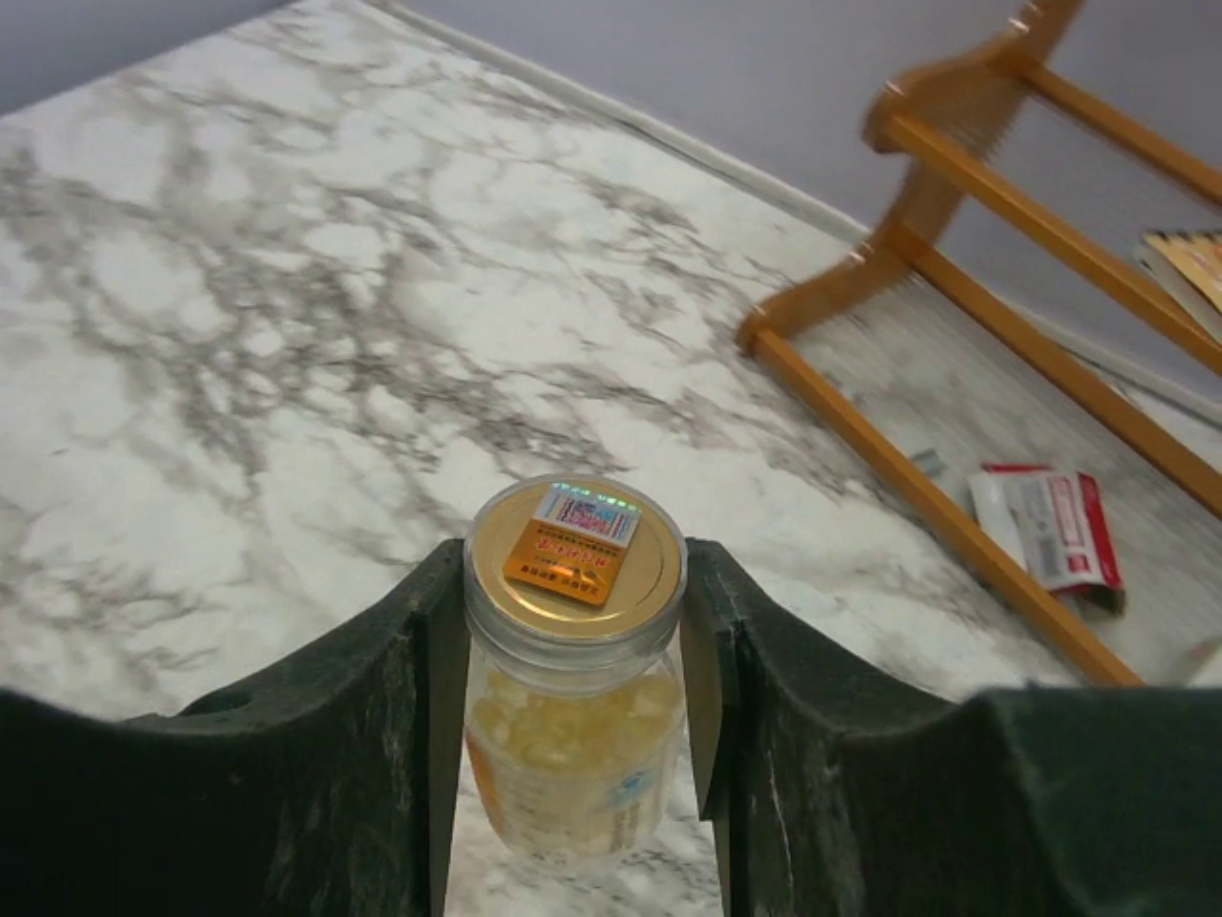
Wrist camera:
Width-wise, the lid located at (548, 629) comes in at 3.7 centimeters.
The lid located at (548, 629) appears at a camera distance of 11.9 centimeters.
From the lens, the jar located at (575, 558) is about 12.8 centimeters away.
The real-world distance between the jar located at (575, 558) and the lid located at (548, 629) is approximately 1.4 centimeters.
